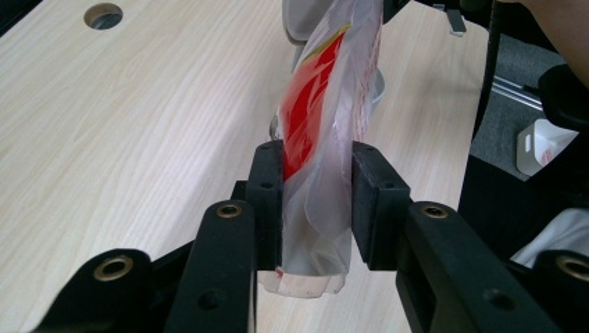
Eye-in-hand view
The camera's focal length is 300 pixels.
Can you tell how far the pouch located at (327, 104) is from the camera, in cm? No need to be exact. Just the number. 11
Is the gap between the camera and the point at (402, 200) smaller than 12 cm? yes
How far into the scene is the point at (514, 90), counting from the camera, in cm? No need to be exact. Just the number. 124
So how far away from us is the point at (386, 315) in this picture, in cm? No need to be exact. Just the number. 30
